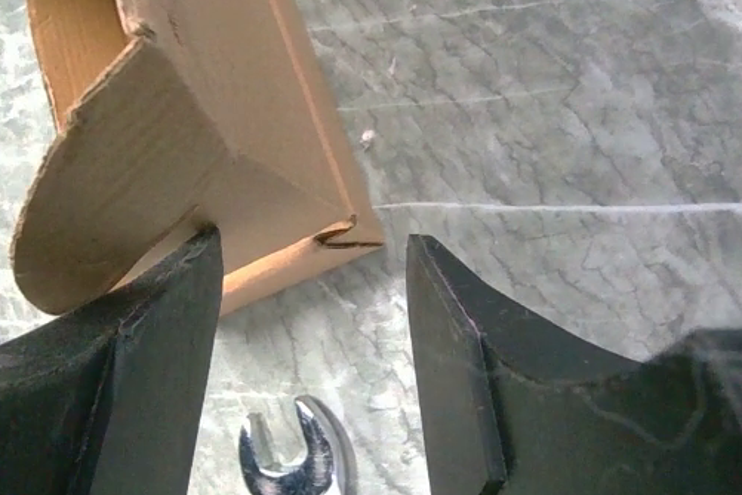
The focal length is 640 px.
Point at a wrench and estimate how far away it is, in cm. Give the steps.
Location: (302, 492)
Edges: (243, 476), (352, 459)
Size in the image = sqrt((352 - 243)**2 + (476 - 459)**2) = 110 px
Actual size ~ 4.4 cm
Depth = focal length * actual size / size in the image = 640 * 4.4 / 110 = 25.6 cm
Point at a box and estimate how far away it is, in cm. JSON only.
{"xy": [168, 125], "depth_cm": 11.1}
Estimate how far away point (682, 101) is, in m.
0.210
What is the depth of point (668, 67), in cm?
21.3
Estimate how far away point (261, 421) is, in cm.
26.0
